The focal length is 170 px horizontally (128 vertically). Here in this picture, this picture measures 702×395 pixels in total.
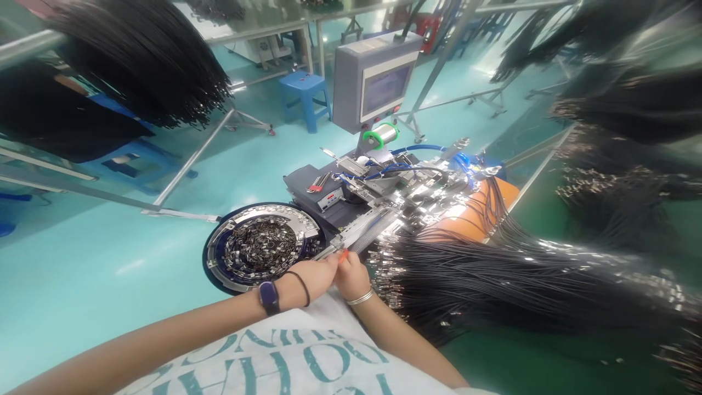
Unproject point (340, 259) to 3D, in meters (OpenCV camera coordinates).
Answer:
(-0.006, 0.166, 0.343)

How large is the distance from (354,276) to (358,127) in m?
0.501

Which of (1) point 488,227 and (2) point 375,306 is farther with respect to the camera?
(1) point 488,227

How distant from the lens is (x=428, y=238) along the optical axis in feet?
1.636

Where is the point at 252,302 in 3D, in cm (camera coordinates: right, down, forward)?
(-11.8, 18.2, 22.3)

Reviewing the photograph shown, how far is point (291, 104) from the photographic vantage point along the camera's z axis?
1.558 m

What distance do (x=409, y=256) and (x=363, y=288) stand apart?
18.3cm

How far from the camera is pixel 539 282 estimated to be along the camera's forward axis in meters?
0.390

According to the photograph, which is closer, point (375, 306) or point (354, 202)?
point (375, 306)

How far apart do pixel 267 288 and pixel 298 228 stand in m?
0.221

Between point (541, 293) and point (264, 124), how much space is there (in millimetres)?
2055

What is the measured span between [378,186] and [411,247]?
0.251 m

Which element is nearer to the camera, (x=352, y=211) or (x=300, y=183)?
(x=300, y=183)

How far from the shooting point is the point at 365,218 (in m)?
0.514

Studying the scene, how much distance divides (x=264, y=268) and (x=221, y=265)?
4.08 inches

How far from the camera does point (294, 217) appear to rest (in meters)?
0.473

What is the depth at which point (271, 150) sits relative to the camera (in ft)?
6.285

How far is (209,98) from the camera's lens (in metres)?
0.996

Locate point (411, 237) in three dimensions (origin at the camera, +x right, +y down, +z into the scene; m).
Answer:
(0.192, 0.156, 0.494)

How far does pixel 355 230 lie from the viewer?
493 mm

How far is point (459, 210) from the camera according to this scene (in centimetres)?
54.8
